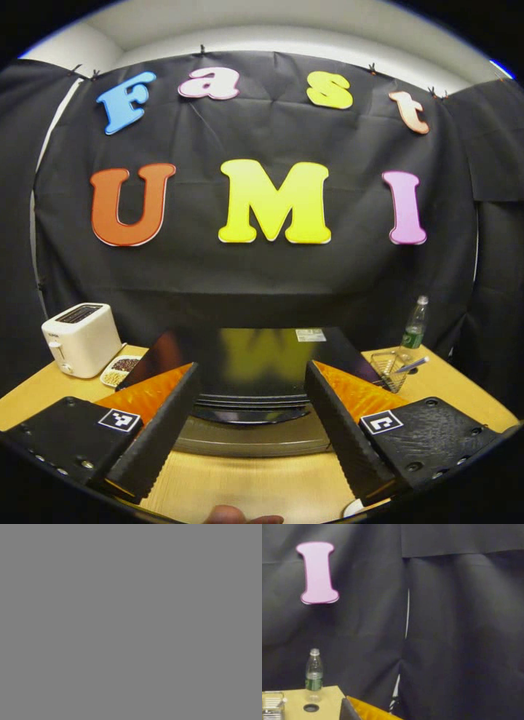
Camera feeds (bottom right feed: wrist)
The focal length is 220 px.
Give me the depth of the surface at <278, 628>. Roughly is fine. 75 centimetres
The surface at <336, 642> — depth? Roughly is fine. 92 centimetres
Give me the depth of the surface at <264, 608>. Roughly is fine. 72 centimetres
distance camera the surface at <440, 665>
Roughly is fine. 89 centimetres
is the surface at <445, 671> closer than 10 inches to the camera no
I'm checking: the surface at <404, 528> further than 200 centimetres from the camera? no
